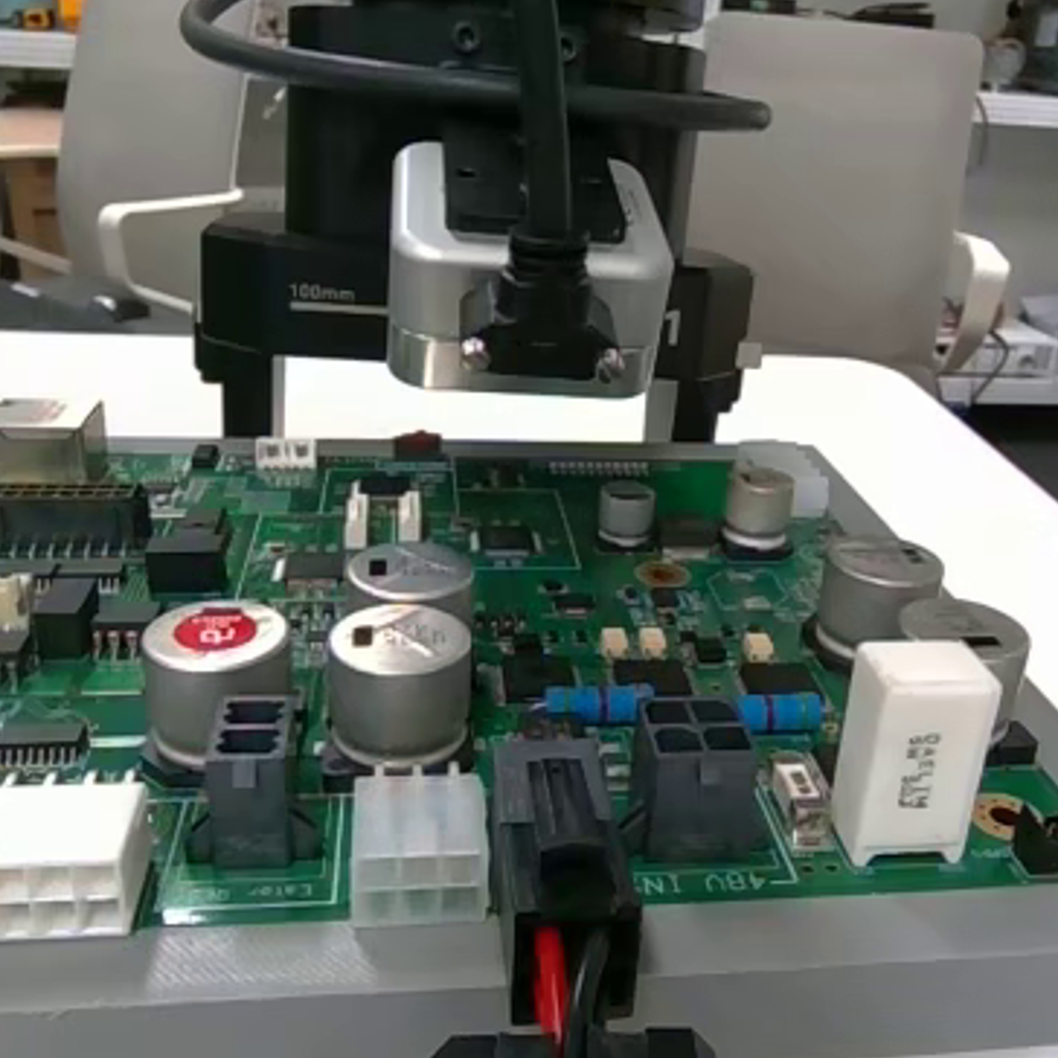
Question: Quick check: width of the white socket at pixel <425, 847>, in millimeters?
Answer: about 14 millimeters

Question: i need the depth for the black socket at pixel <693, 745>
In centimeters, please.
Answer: about 13.1 centimeters

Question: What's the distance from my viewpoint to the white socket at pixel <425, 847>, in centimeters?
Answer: about 11.7 centimeters

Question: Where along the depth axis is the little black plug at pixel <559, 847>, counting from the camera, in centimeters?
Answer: about 11.5 centimeters

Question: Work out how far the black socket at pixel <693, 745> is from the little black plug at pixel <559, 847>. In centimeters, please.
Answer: about 2.3 centimeters

